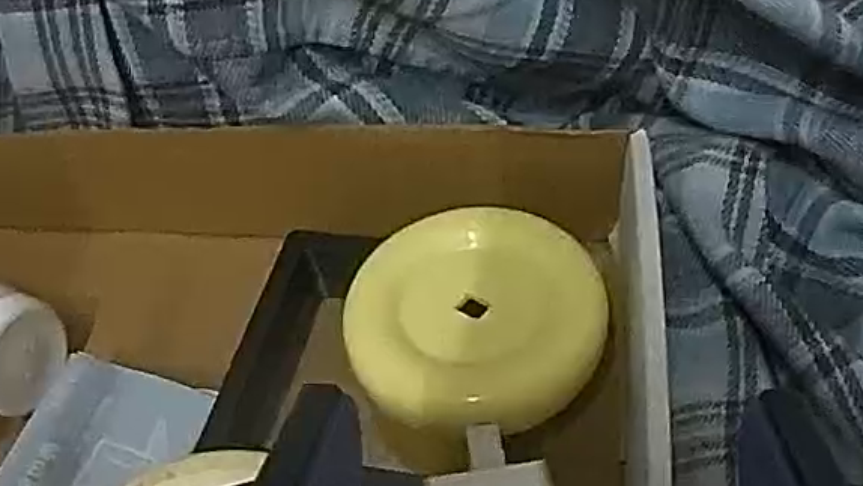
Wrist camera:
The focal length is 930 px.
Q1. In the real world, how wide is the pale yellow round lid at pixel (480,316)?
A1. 5.7 cm

